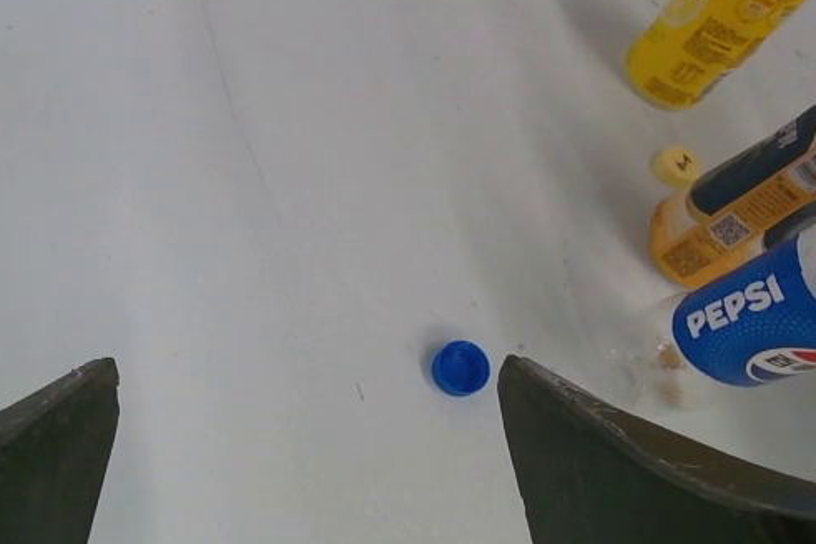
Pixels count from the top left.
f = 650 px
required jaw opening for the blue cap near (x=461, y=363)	3.1 cm.
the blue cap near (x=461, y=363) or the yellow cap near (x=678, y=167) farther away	The yellow cap.
